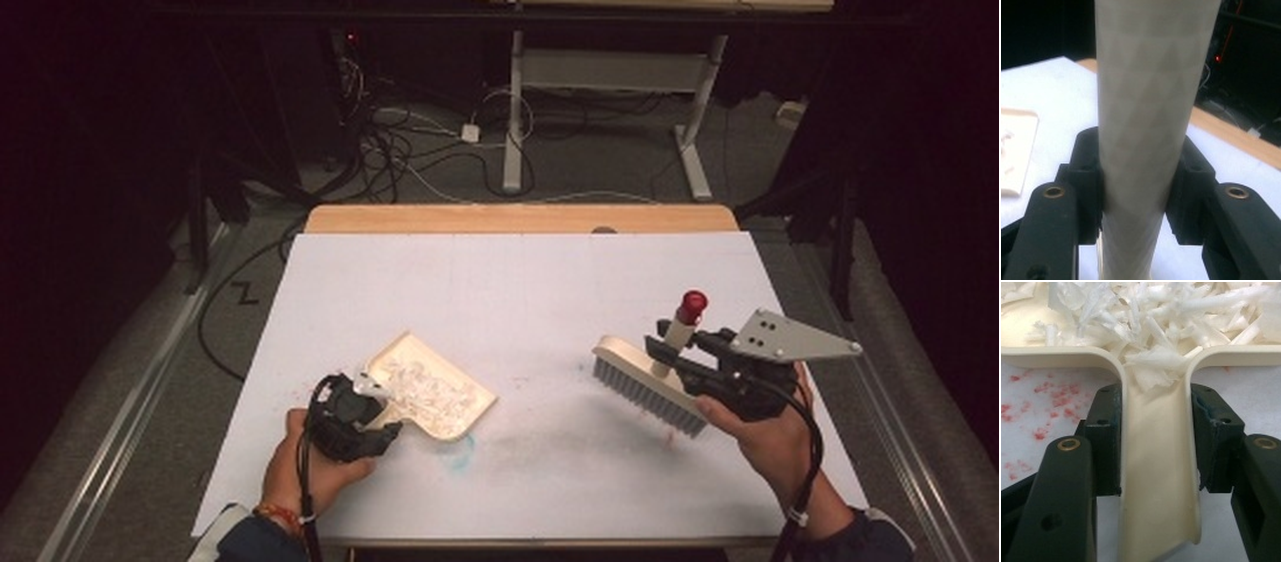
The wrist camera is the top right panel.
Quick one: depth of the spot at (1230,46)?
[a] 858.4 cm [b] 519.3 cm [c] 190.1 cm [d] 314.2 cm

[c] 190.1 cm

I'd like the distance from the camera to the spot at (1110,216).
[a] 15.0 cm [b] 8.8 cm [c] 5.1 cm

[b] 8.8 cm

For this photo, is the spot at (1012,102) or the spot at (1058,52) closer to the camera?
[a] the spot at (1058,52) [b] the spot at (1012,102)

[b] the spot at (1012,102)

For this image, is the spot at (1001,261) less than 5 cm away from the camera?
[a] No [b] Yes

[a] No

is the spot at (1037,182) behind the spot at (1259,7) depth-wise
[a] No [b] Yes

[a] No

